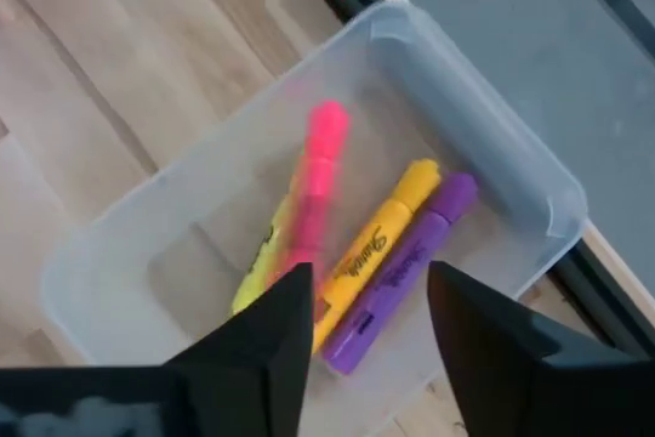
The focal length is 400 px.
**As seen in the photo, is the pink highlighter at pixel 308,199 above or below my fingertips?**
above

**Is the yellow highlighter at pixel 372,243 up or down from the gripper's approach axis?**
down

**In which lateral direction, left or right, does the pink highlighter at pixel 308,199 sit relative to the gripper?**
left

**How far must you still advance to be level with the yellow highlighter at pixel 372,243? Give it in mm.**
88 mm

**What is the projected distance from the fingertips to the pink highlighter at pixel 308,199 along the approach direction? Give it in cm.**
9.6 cm

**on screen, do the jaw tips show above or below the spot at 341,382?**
above

